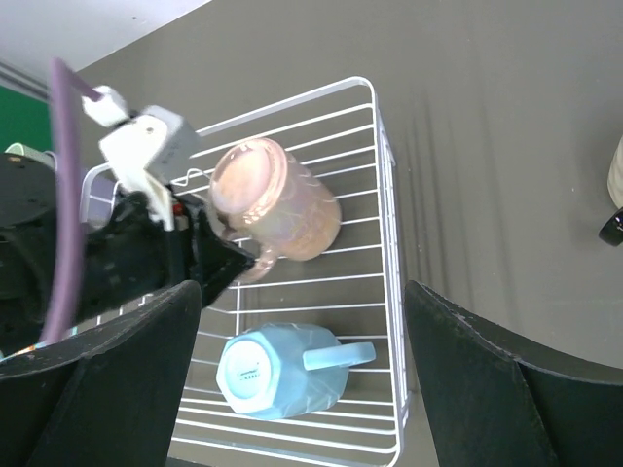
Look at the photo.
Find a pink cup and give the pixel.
(276, 201)

